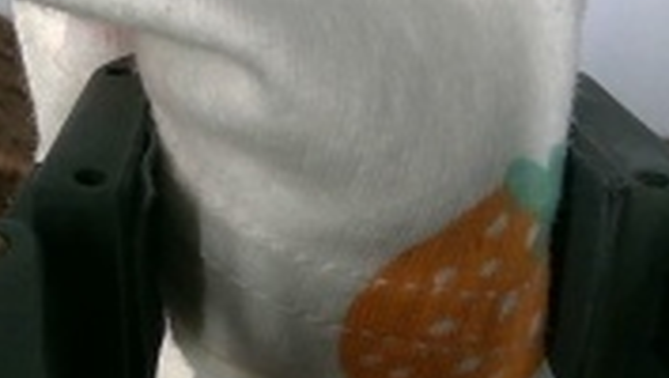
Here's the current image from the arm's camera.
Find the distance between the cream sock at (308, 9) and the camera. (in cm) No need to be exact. Its depth is about 8 cm.
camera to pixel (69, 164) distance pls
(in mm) 80 mm.
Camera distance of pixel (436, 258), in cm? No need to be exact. Close to 8 cm.
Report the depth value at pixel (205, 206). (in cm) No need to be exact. Depth: 8 cm.
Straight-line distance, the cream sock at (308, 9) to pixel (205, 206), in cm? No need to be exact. roughly 2 cm
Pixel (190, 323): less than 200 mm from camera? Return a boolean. True
